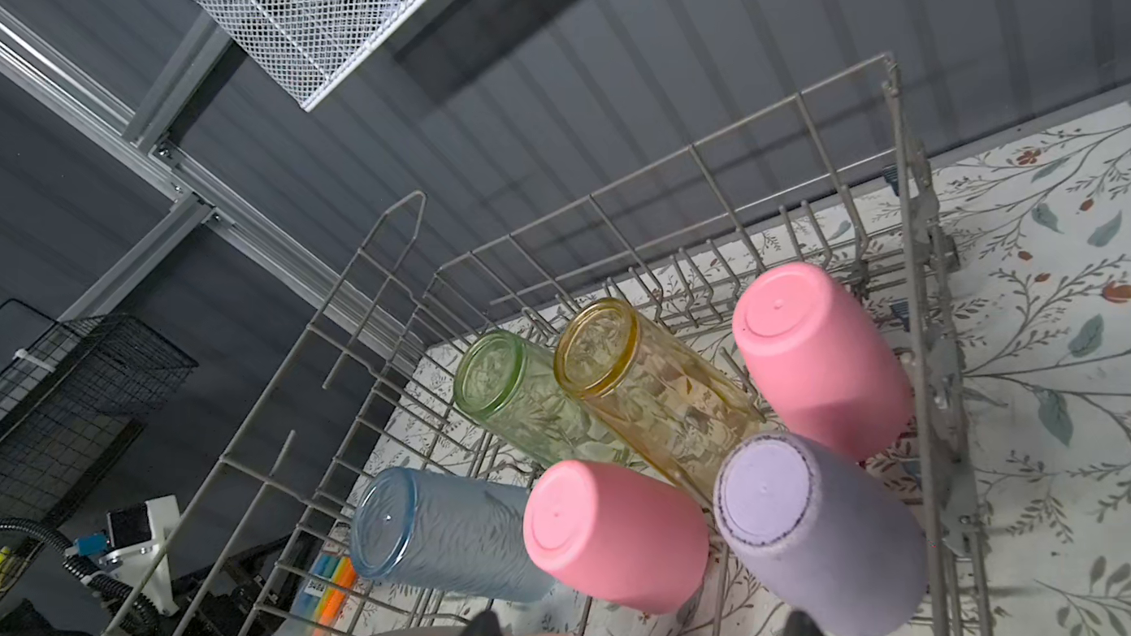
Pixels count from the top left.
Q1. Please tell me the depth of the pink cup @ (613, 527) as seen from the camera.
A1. 30.1 centimetres

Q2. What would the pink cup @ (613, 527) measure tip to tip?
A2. 11.8 centimetres

